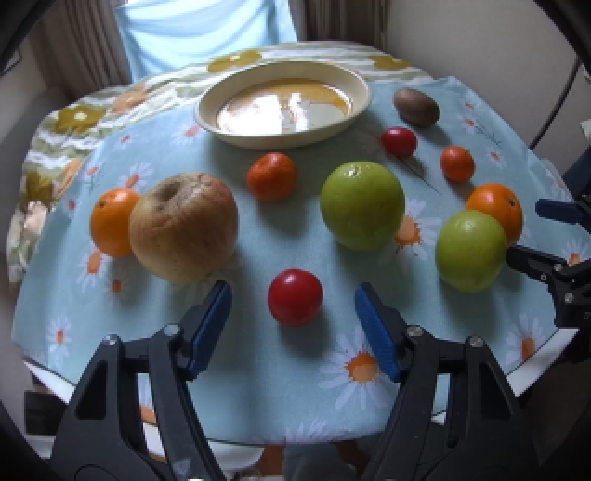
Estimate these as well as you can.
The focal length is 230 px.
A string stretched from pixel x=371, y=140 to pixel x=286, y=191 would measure 5 inches.
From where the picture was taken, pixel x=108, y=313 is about 5 inches away.
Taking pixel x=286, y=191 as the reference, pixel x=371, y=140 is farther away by 2 inches.
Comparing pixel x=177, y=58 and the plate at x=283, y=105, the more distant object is pixel x=177, y=58.
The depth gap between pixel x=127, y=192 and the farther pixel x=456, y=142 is 2 inches.
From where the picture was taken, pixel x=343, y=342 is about 5 inches away.
